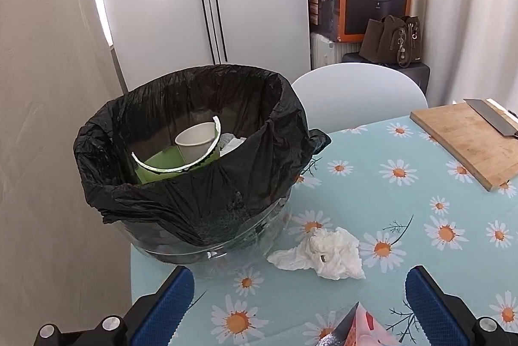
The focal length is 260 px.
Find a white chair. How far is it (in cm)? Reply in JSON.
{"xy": [359, 91], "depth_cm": 59.2}
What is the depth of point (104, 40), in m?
0.771
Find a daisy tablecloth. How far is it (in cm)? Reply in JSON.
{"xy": [428, 216], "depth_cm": 36.2}
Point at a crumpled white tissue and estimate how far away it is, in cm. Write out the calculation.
Position in the image: (329, 254)
Opposite edges: (270, 253), (358, 253)
Size in the image = 358 - 270 = 88 px
True size ≈ 10.6 cm
Depth = focal length · true size / size in the image = 260 · 10.6 / 88 = 31.3 cm
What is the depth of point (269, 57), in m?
1.266
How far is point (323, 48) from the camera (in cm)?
122.3
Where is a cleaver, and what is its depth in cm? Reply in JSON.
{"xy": [509, 130], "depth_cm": 48.1}
